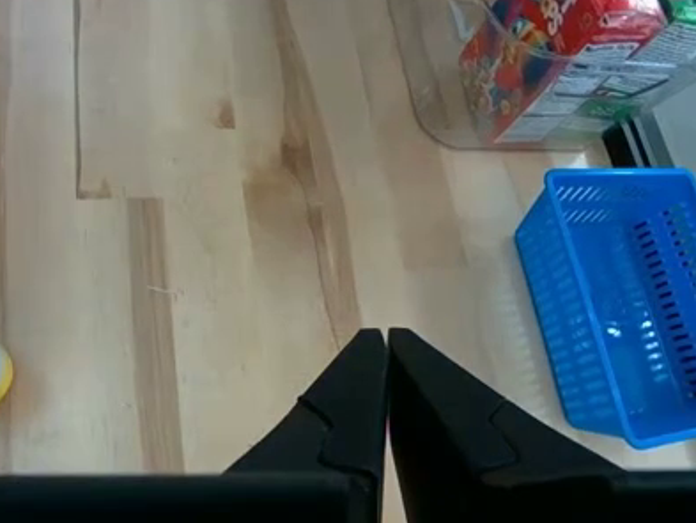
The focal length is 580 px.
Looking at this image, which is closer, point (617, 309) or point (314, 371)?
point (314, 371)

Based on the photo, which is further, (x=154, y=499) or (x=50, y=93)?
(x=50, y=93)

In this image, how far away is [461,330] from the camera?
1.109 ft

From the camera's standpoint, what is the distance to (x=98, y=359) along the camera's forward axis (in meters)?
0.27

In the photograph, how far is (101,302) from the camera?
28.4 cm

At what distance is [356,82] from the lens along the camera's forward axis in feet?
1.26

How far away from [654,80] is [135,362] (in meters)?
0.32

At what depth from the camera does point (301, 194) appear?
1.115 feet

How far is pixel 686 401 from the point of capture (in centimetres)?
35.6

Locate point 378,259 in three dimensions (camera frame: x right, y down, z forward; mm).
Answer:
(17, -1, 339)

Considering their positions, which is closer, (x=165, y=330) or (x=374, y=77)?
(x=165, y=330)

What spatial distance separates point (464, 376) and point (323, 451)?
2.9cm

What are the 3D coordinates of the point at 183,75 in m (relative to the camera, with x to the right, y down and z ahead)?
(-0.099, -0.112, 0.346)

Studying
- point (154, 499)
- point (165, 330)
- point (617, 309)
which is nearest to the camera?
point (154, 499)

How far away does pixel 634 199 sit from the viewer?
1.216 feet

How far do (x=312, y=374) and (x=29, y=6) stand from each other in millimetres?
267

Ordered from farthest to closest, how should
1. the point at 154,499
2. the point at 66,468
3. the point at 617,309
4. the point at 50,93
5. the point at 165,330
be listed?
the point at 617,309 > the point at 50,93 > the point at 165,330 > the point at 66,468 > the point at 154,499

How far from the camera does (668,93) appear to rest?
33.9cm

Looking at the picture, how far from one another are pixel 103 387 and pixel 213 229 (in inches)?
3.87

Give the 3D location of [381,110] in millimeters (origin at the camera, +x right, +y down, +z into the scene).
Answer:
(22, -99, 381)

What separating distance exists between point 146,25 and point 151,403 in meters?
0.23

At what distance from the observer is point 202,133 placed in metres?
0.34

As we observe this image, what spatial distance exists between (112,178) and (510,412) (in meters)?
0.29
